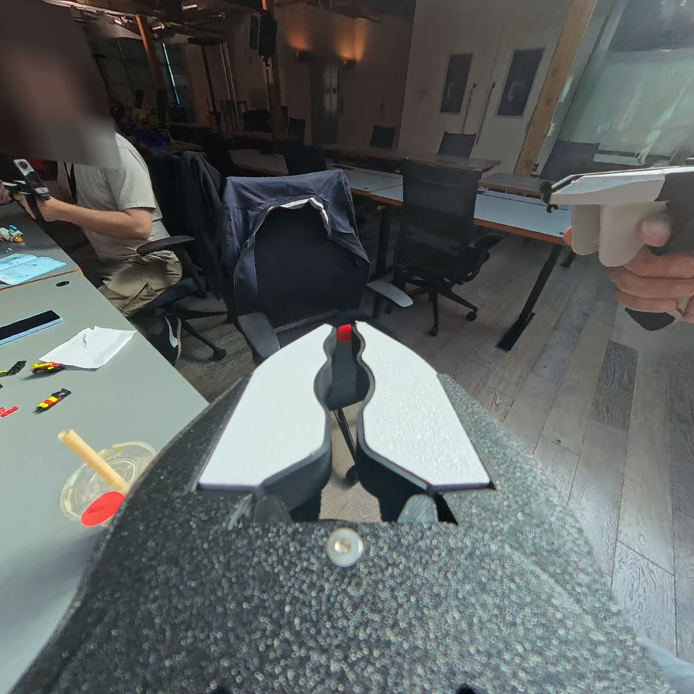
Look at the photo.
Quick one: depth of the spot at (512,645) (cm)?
4.0 centimeters.

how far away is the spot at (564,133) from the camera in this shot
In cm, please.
417.2 centimeters.

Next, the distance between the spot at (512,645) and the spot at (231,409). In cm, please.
7.3 centimeters.

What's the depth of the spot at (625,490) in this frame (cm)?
122.8 centimeters.

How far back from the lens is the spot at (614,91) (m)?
3.660 meters.

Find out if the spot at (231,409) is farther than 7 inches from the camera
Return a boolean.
False

